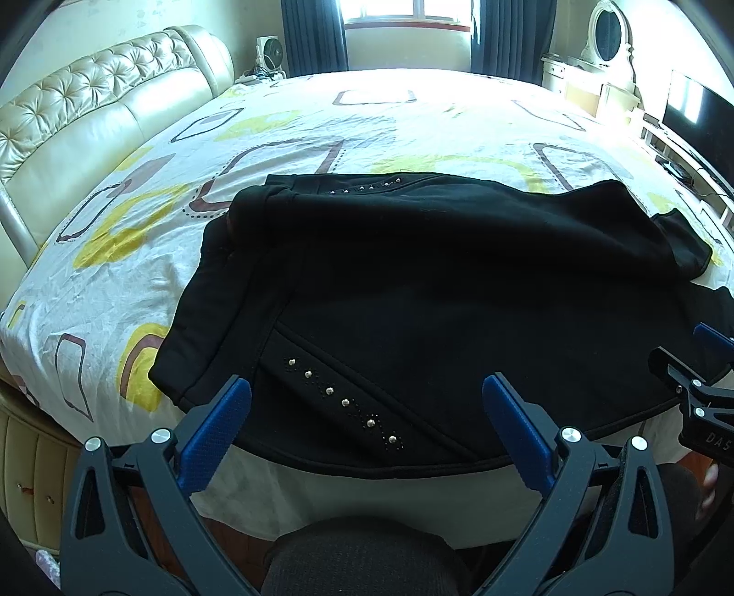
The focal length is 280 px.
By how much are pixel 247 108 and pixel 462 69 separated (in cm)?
262.3

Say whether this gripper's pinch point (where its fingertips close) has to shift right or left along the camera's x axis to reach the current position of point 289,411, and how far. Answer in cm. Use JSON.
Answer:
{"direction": "left", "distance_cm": 4.7}

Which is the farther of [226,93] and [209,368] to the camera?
[226,93]

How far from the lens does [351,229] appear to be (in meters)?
0.22

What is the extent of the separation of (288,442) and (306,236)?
160 mm

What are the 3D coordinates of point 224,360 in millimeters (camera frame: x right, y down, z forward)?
(-99, 46, 177)

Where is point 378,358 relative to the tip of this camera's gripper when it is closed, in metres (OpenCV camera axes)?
(0.007, 0.004, 0.041)

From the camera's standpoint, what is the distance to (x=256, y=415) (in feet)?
0.51

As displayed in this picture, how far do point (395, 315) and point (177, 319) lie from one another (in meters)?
0.18

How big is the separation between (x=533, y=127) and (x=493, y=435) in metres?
0.69

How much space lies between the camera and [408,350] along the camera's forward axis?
175mm

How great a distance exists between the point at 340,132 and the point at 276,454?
50.3 cm

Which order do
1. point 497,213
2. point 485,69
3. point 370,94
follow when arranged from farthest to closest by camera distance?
point 485,69 → point 370,94 → point 497,213

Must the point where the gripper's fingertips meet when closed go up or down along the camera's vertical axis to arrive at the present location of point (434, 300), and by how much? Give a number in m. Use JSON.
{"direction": "up", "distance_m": 0.031}

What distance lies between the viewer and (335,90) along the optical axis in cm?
76.9

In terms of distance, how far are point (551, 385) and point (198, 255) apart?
0.34 meters

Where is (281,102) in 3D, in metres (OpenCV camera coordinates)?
(-0.276, -0.625, 0.731)

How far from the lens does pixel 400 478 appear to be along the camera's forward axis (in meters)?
0.15

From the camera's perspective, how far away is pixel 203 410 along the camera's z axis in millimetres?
77

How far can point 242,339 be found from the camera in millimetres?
187

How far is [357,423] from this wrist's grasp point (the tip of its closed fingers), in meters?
0.04

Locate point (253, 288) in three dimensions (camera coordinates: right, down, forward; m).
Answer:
(-0.091, -0.005, 0.214)

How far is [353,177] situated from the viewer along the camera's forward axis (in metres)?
0.32

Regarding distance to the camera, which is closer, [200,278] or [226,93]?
[200,278]

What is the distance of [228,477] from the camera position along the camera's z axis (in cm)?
14.9

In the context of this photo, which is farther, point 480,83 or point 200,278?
point 480,83

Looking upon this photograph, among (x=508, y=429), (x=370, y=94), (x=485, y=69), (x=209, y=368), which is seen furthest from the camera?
(x=485, y=69)
